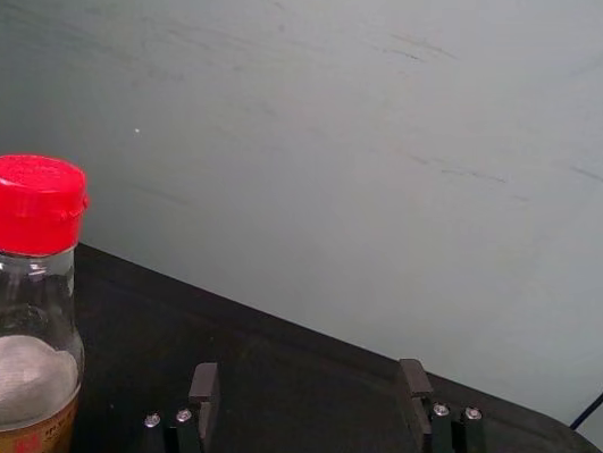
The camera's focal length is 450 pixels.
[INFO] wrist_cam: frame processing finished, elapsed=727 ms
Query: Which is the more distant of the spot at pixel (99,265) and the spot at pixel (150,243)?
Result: Looks like the spot at pixel (150,243).
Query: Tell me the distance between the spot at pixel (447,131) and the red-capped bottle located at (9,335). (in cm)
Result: Straight line: 59.2 centimeters.
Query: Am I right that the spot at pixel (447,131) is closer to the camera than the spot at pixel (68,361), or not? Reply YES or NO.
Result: NO
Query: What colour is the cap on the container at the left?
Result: Bright red
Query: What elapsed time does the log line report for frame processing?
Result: The log line reports an elapsed time of 727 ms.
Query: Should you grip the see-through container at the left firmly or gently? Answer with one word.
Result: Gently
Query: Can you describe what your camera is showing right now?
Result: A clear container with a bright lid and pale contents stands at the left edge, partly cut off by the frame. My two dark gripper fingers reach in from the bottom over a black surface, with nothing between them. Behind that is a plain pale grey surface with a few scuff marks.
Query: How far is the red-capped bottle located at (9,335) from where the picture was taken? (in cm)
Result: Somewhere near 15.0 centimeters.
